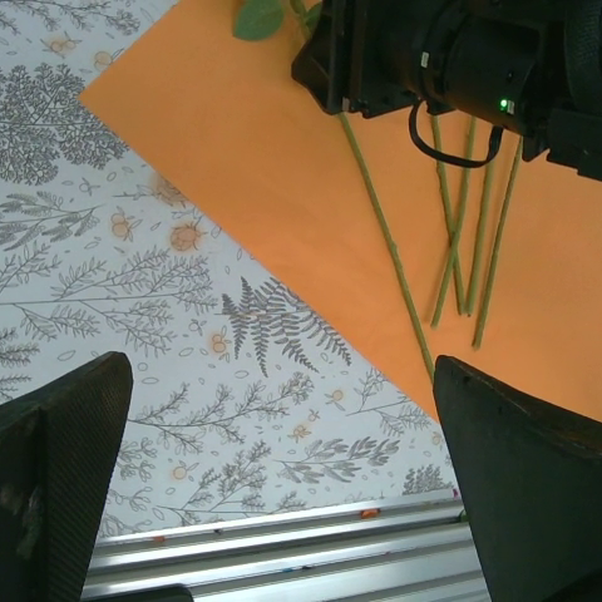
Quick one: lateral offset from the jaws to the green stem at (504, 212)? Right by 212 millimetres.
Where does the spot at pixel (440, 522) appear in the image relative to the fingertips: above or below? Below.
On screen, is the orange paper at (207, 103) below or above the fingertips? Above.
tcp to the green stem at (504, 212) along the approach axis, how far 285 millimetres.
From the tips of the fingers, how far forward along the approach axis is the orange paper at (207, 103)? 269 millimetres.
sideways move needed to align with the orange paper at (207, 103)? Left by 56 millimetres.
